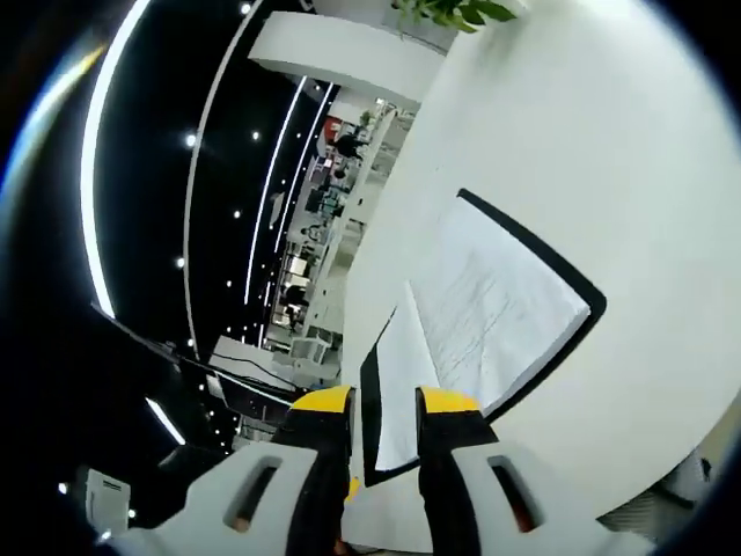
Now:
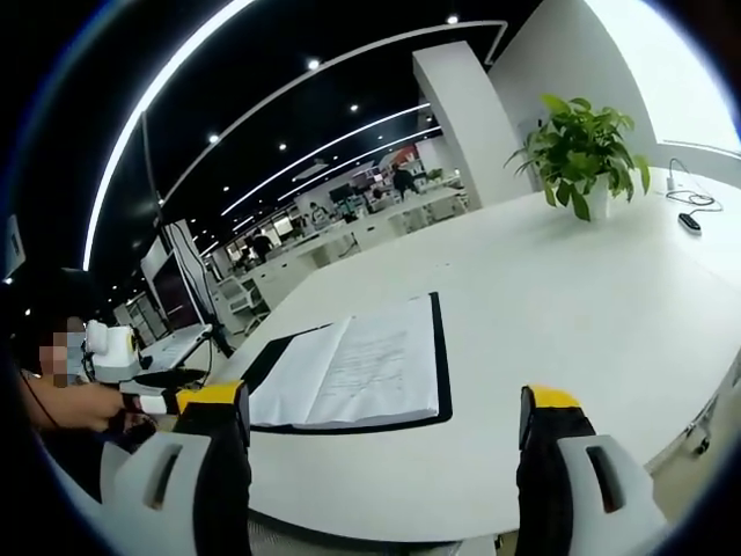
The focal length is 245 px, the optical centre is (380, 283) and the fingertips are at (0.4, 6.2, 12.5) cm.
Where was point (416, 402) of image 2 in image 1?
[555, 316]
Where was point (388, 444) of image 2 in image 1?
[562, 389]
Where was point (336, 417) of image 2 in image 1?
[481, 404]
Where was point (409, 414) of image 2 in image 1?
[560, 336]
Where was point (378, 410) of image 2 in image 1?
[520, 361]
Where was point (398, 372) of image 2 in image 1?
[505, 298]
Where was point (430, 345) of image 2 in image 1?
[509, 239]
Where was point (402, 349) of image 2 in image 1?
[487, 269]
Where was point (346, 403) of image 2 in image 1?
[480, 379]
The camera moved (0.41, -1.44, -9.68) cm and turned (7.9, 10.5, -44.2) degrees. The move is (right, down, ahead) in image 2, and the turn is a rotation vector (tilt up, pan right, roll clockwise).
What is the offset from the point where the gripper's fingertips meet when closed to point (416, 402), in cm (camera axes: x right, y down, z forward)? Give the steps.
Match in image 1: (555, 316)
Lens distortion: too large to triangulate
Estimated depth ~ 25.9 cm
Right of the camera ~ 4.2 cm
Down from the camera ~ 13.9 cm
From the fingertips = (right, down, depth) - fingertips = (4.2, 13.9, 25.9) - (0.4, 6.2, 12.5) = (3.8, 7.7, 13.4) cm
Would the fingertips close on that exact spot? no
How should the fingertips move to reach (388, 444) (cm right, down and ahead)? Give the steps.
Match in image 1: (562, 389)
Lens distortion: too large to triangulate
Estimated depth ~ 23.2 cm
Right of the camera ~ 0.9 cm
Down from the camera ~ 18.1 cm
From the fingertips = (right, down, depth) - fingertips = (0.9, 18.1, 23.2) - (0.4, 6.2, 12.5) = (0.5, 11.9, 10.7) cm
Would the fingertips close on that exact spot? no
